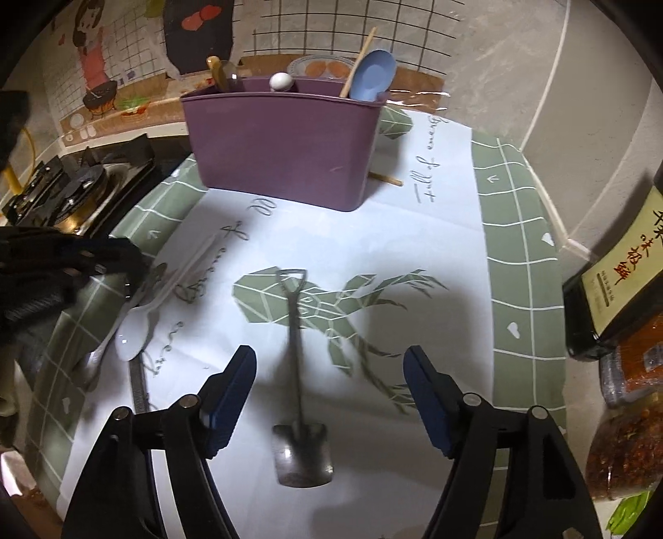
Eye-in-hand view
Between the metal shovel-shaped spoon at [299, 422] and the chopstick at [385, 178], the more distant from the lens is the chopstick.
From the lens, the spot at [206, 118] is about 0.175 m away.
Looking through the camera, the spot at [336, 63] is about 0.261 m away.
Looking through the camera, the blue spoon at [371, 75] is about 0.174 m away.
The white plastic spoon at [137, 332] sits 0.153 m from the camera.
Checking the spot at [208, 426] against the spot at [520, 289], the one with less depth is the spot at [208, 426].
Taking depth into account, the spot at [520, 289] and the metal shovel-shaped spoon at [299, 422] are 0.220 m apart.
